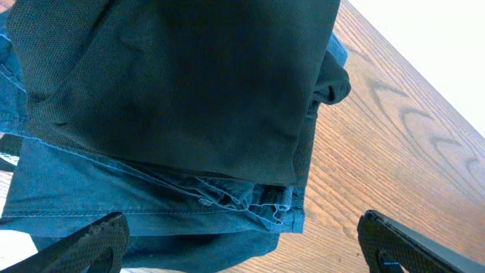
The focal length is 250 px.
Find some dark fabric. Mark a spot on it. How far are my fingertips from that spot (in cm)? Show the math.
Where the fingertips would meet: pixel (242, 224), depth ≈ 9.5 cm
Dark fabric: pixel (174, 86), depth ≈ 16.0 cm
Forward = object depth - fingertip depth = 16.0 - 9.5 = 6.5 cm
Right of the fingertips ≈ -4.4 cm
Down from the fingertips ≈ -6.7 cm
Total distance = √(forward² + right² + down²) = √(6.5² + (-4.4)² + (-6.7)²) = 10.3 cm
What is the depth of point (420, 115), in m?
0.48
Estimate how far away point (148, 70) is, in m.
0.15
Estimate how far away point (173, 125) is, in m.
0.17
